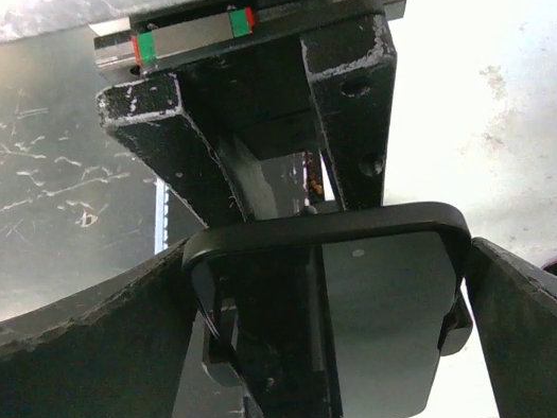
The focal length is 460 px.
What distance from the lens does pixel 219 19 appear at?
0.11m

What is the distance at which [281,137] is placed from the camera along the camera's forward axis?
15.5 centimetres

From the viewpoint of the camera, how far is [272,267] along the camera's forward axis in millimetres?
115

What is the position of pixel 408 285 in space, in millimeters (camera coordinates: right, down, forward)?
(36, 21, 122)

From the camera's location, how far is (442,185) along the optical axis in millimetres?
369

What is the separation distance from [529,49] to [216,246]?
408mm

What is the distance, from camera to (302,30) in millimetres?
104

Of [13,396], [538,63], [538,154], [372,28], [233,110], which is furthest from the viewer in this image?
[538,63]

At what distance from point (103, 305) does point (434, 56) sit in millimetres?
394

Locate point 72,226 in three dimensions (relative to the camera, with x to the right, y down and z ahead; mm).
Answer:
(-170, 14, 405)

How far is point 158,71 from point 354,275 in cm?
6.9

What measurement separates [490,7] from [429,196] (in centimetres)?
20.8

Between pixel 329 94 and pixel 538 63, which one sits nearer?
pixel 329 94

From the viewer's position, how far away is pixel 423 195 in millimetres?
368

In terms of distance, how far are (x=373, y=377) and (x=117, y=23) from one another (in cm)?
13.5

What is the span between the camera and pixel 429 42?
1.356 feet

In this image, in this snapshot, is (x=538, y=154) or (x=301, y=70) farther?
(x=538, y=154)

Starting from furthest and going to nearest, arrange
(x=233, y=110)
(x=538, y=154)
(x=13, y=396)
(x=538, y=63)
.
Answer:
(x=538, y=63)
(x=538, y=154)
(x=233, y=110)
(x=13, y=396)

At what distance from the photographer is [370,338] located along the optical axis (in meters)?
0.14

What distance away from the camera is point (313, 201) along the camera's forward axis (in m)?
0.38

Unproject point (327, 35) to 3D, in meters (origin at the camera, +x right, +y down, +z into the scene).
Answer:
(0.011, -0.040, 0.103)

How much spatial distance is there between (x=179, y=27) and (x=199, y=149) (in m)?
0.03
